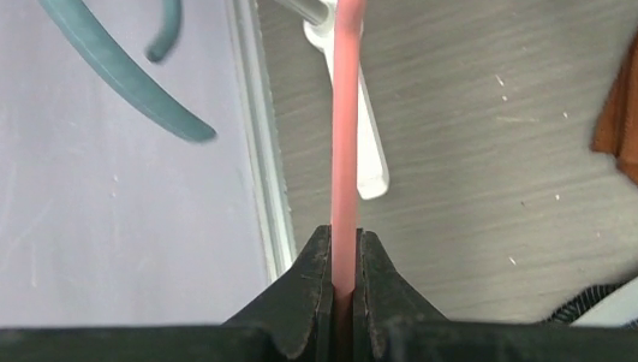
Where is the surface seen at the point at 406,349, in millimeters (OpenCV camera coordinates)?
(6, 11, 35)

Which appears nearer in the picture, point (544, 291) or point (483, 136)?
point (544, 291)

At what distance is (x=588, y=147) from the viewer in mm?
439

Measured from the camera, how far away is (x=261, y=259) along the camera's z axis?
61.1cm

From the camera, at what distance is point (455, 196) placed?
489 mm

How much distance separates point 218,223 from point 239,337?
0.54m

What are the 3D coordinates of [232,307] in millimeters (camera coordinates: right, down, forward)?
(-91, 134, 559)

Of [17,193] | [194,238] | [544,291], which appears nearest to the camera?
[17,193]

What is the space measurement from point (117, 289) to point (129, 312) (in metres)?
0.02

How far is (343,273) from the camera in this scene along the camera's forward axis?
0.346 feet

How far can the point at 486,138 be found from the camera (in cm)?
47.9

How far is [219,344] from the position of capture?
0.03m

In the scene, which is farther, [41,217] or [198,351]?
[41,217]

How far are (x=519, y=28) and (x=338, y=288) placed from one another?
0.44 m

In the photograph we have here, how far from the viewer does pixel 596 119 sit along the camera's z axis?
437 millimetres

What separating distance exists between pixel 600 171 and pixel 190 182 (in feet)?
1.28

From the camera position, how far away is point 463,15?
49.6 centimetres
